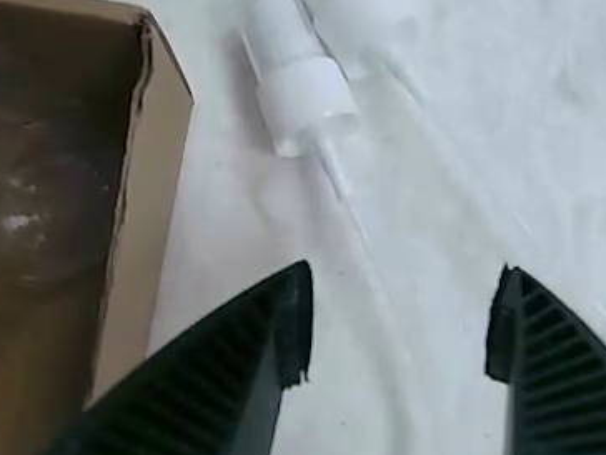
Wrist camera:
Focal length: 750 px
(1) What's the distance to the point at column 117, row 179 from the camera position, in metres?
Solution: Roughly 0.208 metres
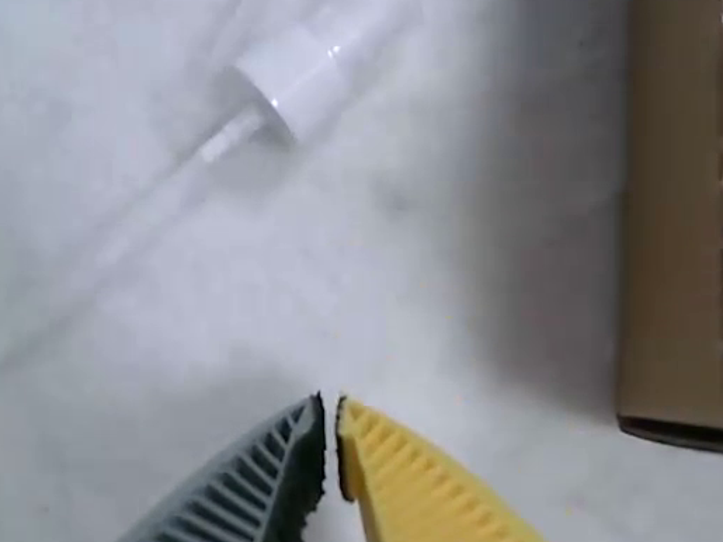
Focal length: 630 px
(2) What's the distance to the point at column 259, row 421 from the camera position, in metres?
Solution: Roughly 0.146 metres
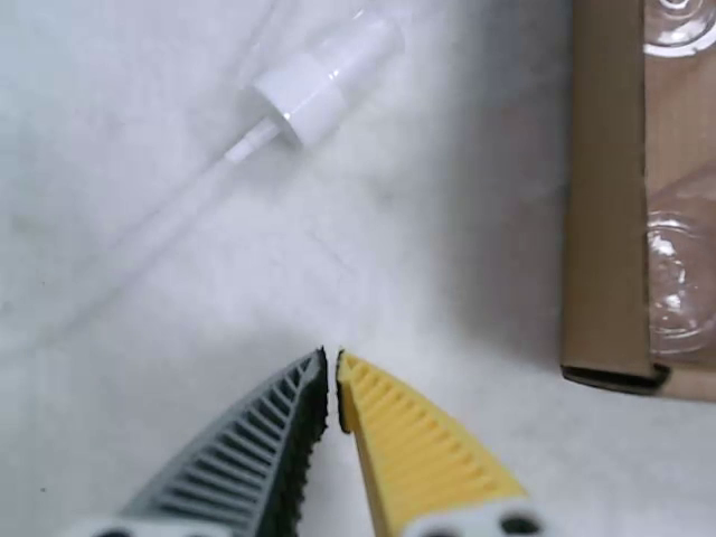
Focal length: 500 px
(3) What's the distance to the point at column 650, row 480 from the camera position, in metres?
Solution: Roughly 0.135 metres
